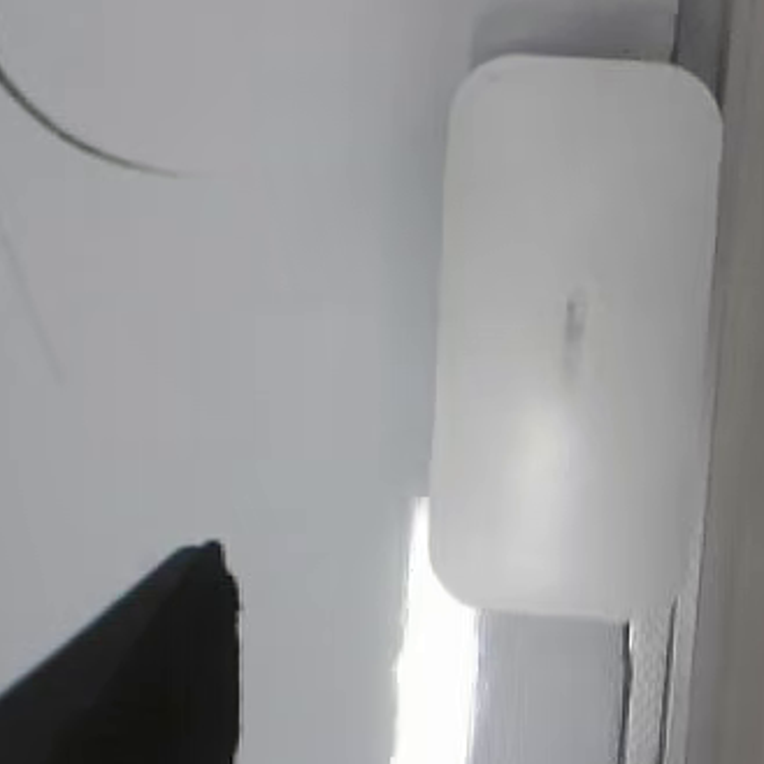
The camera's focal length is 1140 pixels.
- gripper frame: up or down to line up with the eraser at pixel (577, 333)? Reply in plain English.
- Move the gripper down.
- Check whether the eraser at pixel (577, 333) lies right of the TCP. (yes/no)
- Yes
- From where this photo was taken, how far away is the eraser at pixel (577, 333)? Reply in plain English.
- Roughly 27.3 cm.
